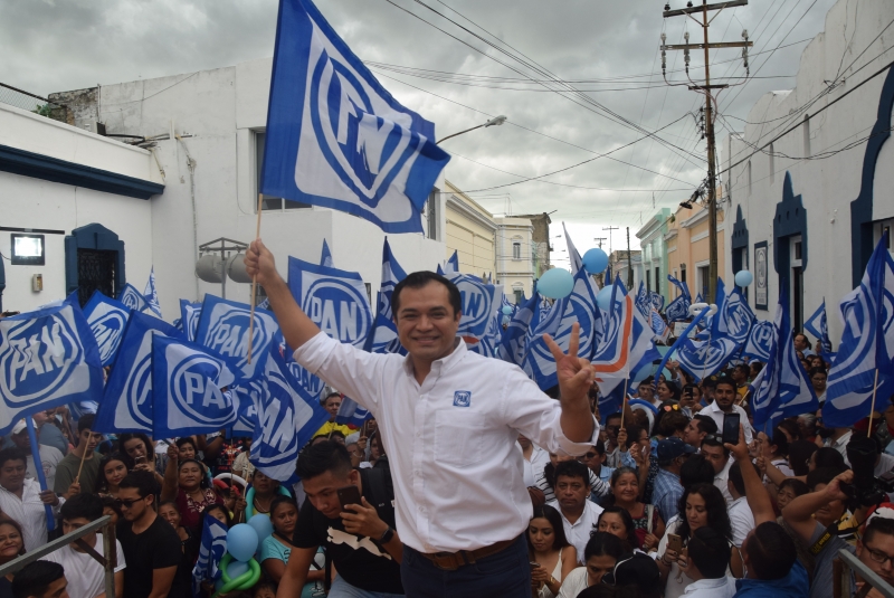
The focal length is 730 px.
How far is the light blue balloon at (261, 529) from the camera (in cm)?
473.0
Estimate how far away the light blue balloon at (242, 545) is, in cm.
441.8
